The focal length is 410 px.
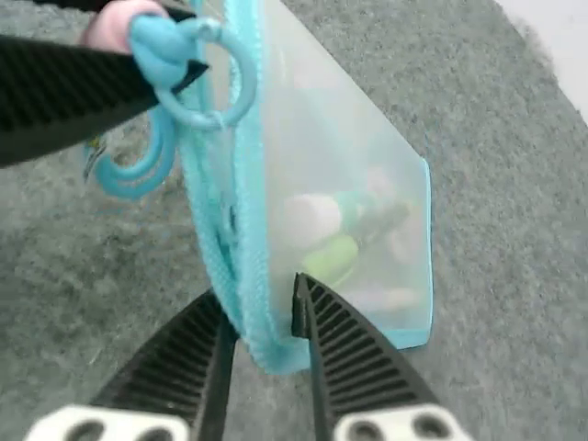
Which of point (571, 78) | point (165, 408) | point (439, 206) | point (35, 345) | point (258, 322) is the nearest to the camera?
point (165, 408)

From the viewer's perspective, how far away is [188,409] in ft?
0.27

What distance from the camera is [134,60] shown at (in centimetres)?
11.1

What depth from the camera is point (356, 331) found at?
109mm

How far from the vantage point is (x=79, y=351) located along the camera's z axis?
0.692 ft

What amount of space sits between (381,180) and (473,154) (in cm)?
10.7

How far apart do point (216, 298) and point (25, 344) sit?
14.4 cm

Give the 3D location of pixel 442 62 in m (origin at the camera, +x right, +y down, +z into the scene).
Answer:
(0.117, -0.132, 0.348)

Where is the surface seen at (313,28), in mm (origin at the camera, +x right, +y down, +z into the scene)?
(9, -147, 316)

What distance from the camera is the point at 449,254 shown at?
29.3 cm

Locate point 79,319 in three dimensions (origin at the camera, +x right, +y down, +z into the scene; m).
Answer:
(-0.115, 0.051, 0.215)

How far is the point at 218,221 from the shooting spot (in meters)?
0.13

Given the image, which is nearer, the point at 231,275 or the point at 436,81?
the point at 231,275

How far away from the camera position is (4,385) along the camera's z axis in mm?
198

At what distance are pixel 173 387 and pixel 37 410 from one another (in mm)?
160

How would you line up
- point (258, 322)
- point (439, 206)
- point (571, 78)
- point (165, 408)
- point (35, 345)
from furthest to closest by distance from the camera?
point (571, 78) → point (439, 206) → point (35, 345) → point (258, 322) → point (165, 408)

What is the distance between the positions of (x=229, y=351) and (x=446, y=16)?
1.196ft

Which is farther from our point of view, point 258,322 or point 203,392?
point 258,322

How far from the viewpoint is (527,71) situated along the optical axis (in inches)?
14.80

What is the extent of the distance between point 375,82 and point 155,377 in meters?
0.28

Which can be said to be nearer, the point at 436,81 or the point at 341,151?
the point at 341,151

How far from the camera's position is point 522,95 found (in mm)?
365

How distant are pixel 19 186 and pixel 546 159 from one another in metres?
0.38
